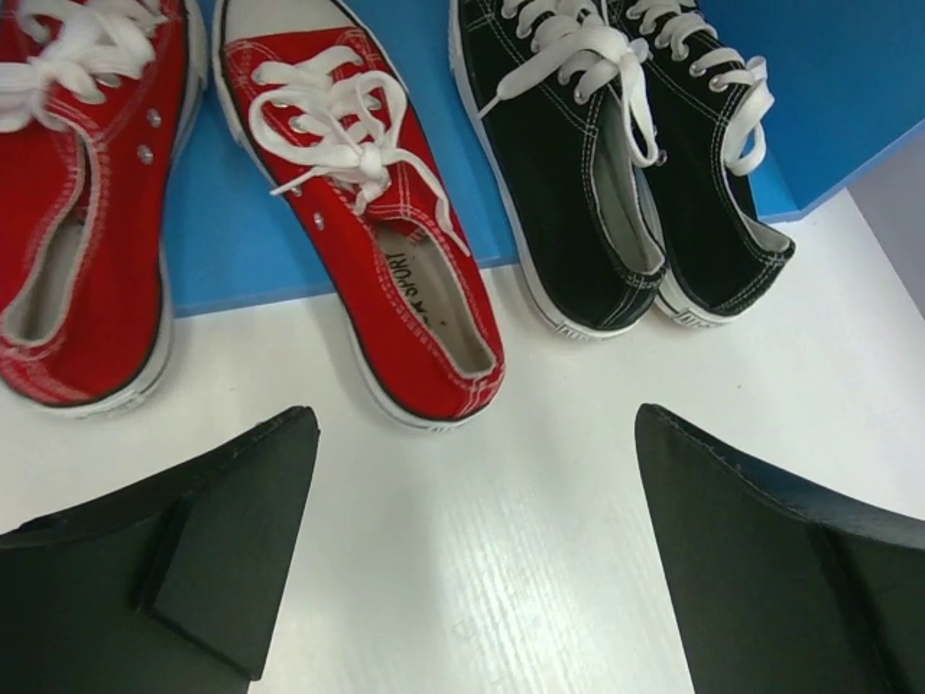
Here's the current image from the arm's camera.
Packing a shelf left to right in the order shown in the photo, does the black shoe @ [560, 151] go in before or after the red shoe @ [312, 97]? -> after
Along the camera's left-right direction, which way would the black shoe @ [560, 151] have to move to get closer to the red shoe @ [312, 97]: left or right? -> left
